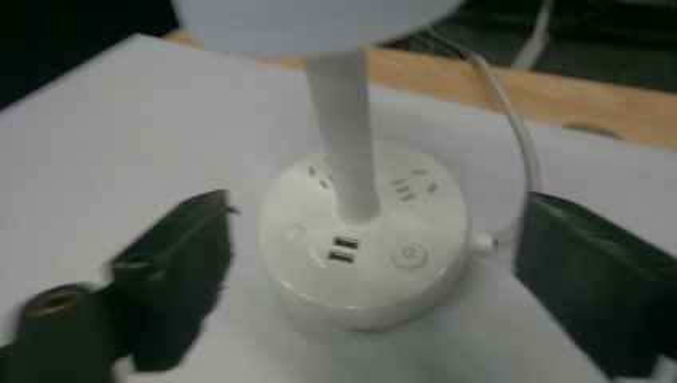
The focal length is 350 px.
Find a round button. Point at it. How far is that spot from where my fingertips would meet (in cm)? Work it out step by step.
Where the fingertips would meet: pixel (365, 211), depth ≈ 11.2 cm
Round button: pixel (409, 254), depth ≈ 16.8 cm
Forward = object depth − fingertip depth = 16.8 − 11.2 = 5.6 cm
Right of the fingertips ≈ 2.6 cm
Down from the fingertips ≈ 2.4 cm
Total distance = √(forward² + right² + down²) = √(5.6² + 2.6² + 2.4²) = 6.6 cm
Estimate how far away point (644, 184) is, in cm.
21.1
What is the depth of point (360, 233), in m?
0.180
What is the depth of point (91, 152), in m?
0.314
